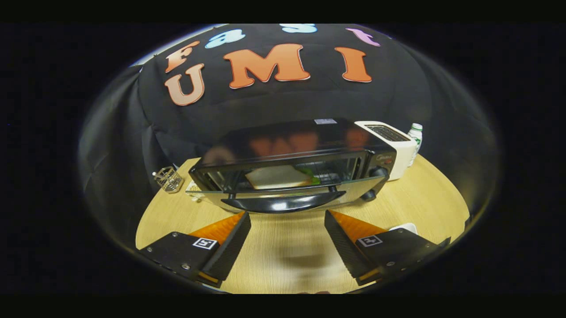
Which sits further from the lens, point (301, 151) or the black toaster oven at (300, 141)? black toaster oven at (300, 141)
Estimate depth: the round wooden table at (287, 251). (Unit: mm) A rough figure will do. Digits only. 249
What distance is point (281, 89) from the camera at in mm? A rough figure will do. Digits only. 532
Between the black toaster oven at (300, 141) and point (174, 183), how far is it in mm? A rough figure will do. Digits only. 601
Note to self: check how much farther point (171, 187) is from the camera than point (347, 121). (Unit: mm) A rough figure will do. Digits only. 125
